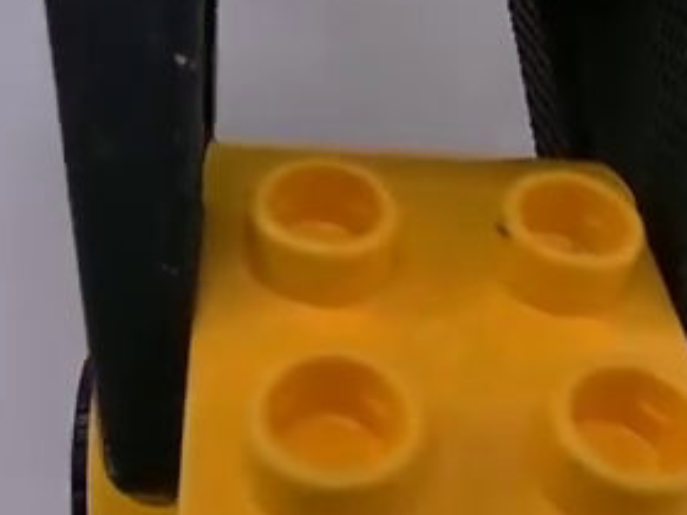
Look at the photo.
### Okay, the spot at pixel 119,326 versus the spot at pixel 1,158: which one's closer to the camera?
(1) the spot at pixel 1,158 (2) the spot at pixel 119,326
(2)

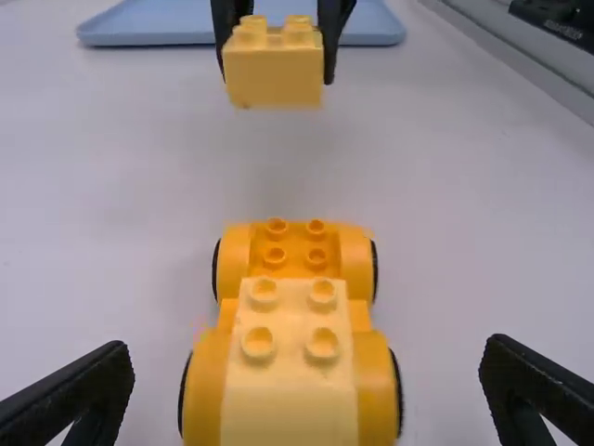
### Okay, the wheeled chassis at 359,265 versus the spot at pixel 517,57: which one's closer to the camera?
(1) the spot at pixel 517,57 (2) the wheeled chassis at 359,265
(2)

